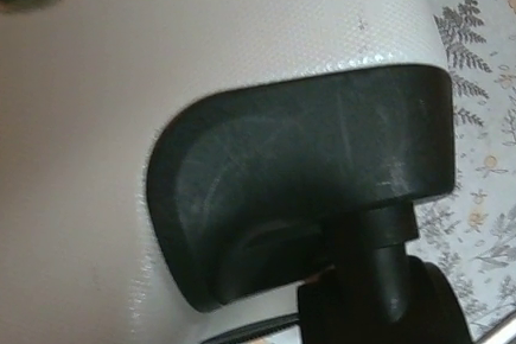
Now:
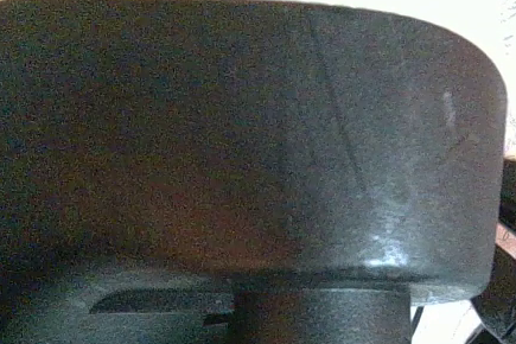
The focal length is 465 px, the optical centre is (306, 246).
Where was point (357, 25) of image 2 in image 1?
moved
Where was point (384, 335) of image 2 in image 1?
moved
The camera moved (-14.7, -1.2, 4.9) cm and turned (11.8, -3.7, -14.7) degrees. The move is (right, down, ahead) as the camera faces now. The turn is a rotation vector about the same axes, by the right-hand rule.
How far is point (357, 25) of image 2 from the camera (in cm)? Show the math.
Same point in image 1: it moved, so can't triangulate
Estimated depth ≈ 5.6 cm
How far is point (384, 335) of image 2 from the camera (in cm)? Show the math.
Same point in image 1: it moved, so can't triangulate
Estimated depth ≈ 6.8 cm
